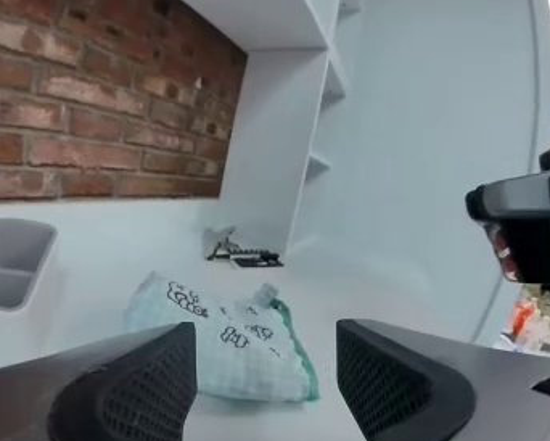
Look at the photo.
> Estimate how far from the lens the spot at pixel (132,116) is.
17.9 inches
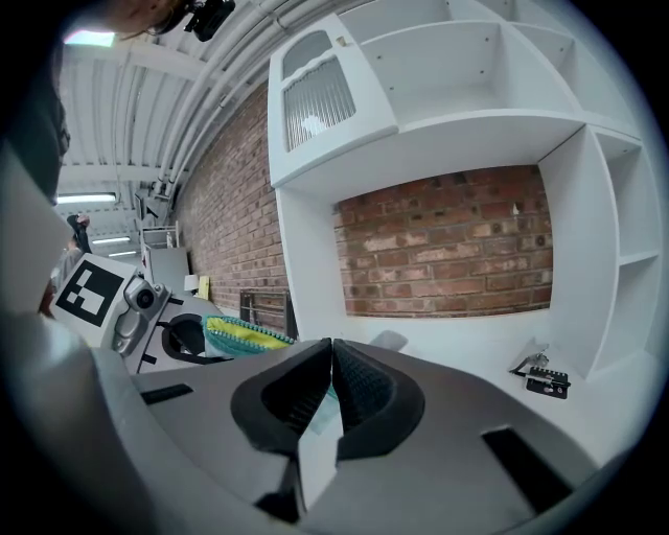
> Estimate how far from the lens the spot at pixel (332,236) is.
22.1 inches
